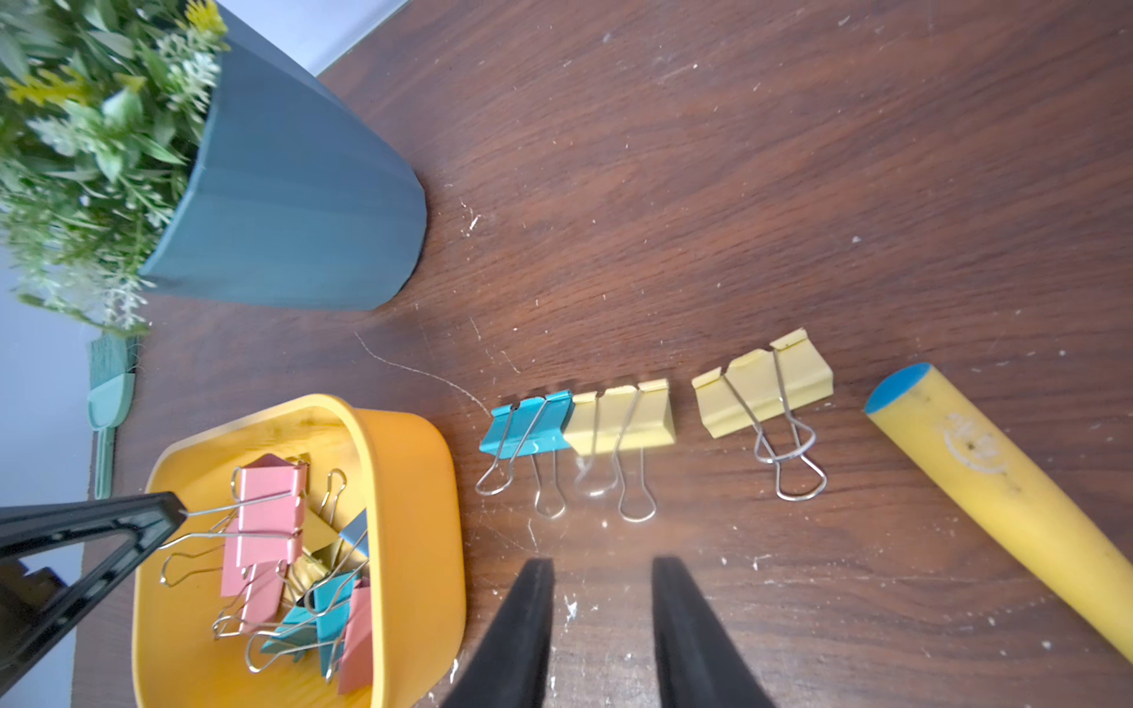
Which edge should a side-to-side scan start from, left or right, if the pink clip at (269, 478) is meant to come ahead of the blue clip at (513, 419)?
left
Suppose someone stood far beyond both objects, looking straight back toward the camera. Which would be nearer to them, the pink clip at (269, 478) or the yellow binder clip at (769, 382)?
the pink clip
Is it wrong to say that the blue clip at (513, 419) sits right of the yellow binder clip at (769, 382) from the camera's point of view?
yes
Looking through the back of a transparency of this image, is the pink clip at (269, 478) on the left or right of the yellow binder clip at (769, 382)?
right
